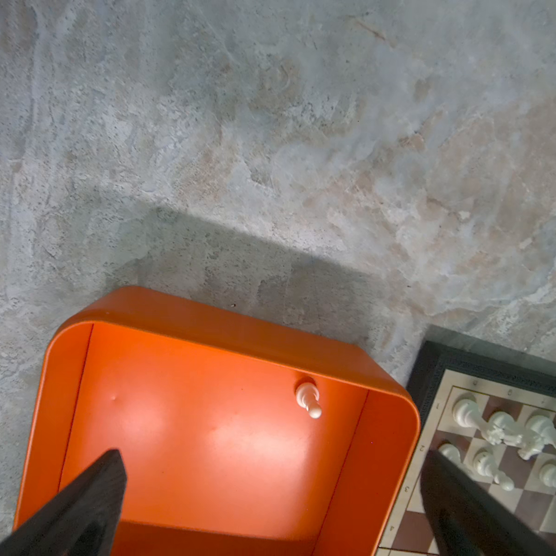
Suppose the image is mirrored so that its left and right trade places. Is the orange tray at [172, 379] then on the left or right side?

right

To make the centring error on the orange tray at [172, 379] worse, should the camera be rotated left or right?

right

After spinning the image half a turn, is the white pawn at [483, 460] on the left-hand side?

yes

